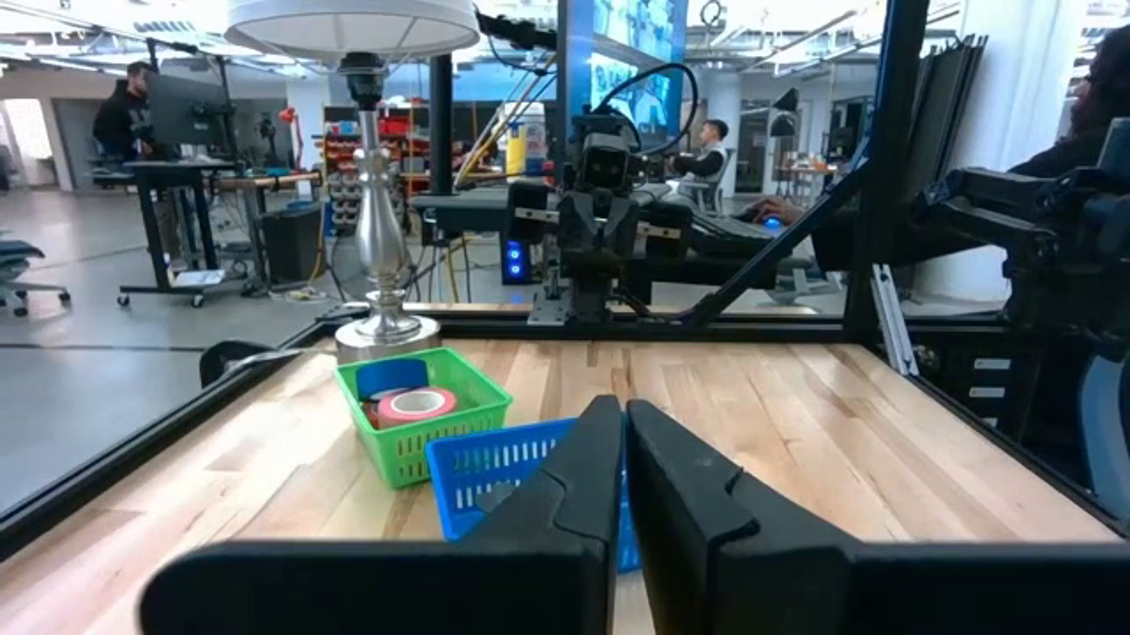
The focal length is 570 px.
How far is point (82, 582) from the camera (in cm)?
33.3
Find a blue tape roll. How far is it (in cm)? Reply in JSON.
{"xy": [398, 373], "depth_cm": 55.0}
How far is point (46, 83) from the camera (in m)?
4.17
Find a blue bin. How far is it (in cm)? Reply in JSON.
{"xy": [484, 459], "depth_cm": 38.8}
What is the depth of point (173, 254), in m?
3.18
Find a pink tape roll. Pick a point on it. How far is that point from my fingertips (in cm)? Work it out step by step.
Where the fingertips would meet: at (623, 421), depth ≈ 11.0 cm
Pink tape roll: at (421, 404), depth ≈ 49.1 cm
Ahead = object depth − fingertip depth = 49.1 − 11.0 = 38.1 cm
Right of the fingertips ≈ -13.8 cm
Down from the fingertips ≈ 5.2 cm
Distance = √(ahead² + right² + down²) = √(38.1² + (-13.8)² + 5.2²) = 40.9 cm
